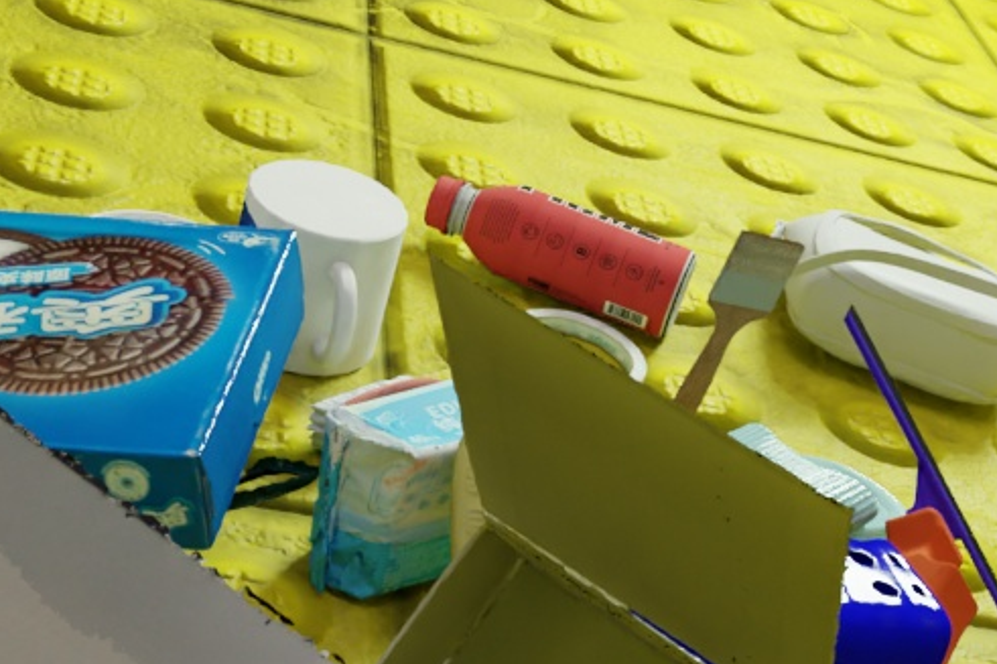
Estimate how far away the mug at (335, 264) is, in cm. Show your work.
Edges: (320, 160), (320, 376)
Real span ~ 12.3 cm
Span in pixels = 376 - 160 = 216 px
Focal length ~ 1860 px
Distance = focal length * real span / span in pixels = 1860 * 12.3 / 216 = 105.9 cm
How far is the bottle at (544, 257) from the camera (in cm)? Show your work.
Edges: (428, 197), (682, 298)
Real span ~ 17.9 cm
Span in pixels = sqrt((682 - 428)**2 + (298 - 197)**2) = 273 px
Distance = focal length * real span / span in pixels = 1860 * 17.9 / 273 = 122.0 cm
